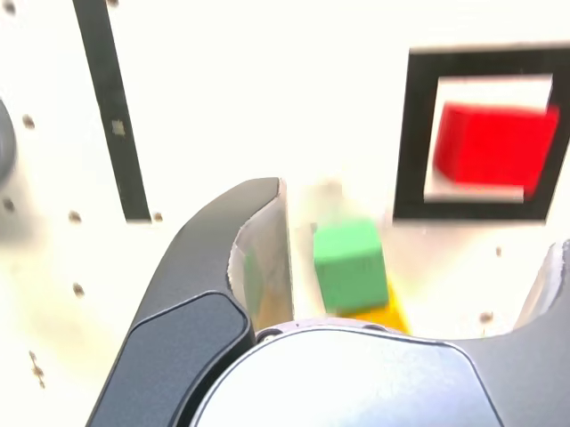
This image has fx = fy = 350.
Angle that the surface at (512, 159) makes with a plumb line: 86°
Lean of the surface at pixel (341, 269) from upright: 89°
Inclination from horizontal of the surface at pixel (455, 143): 90°
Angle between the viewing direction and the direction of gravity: 23°
